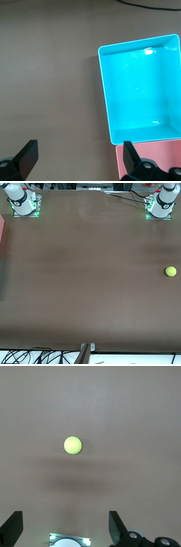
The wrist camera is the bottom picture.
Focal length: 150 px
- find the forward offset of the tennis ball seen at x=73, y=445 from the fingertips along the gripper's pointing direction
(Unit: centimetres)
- 36.9cm
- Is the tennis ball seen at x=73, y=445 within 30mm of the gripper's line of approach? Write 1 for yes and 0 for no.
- 0
